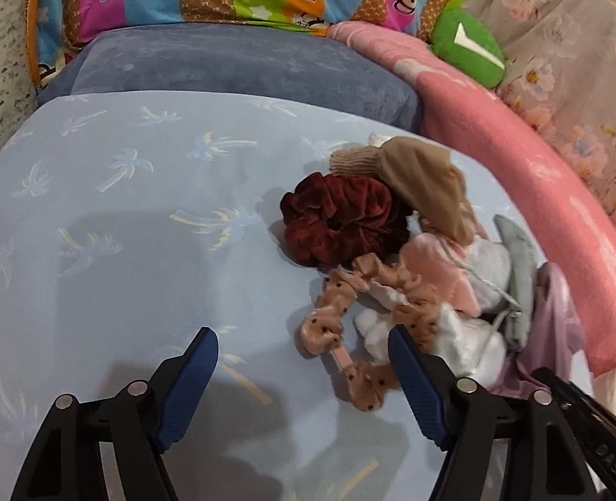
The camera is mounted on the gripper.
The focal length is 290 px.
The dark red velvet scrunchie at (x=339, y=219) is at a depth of 6 inches.
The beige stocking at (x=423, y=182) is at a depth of 6 inches.
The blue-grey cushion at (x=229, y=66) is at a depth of 14 inches.
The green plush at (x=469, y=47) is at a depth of 30 inches.
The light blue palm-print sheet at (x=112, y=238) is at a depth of 6 inches.
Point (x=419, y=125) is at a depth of 24 inches.
